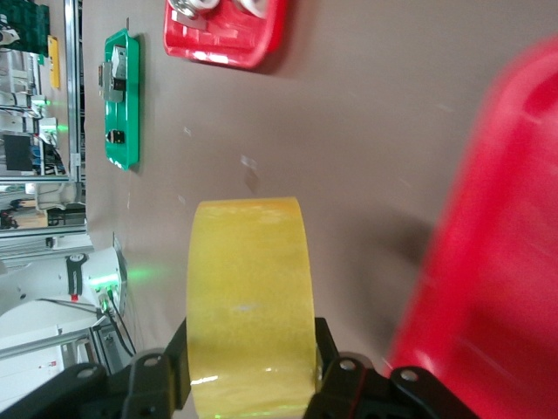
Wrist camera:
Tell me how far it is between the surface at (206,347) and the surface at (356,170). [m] 0.215 metres
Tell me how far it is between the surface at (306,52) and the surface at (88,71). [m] 1.364 metres
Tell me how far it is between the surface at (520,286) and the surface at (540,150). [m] 0.081 metres
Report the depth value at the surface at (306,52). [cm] 33.9 centimetres
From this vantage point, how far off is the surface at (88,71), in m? 1.359 metres
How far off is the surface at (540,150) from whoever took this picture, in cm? 18.8 centimetres
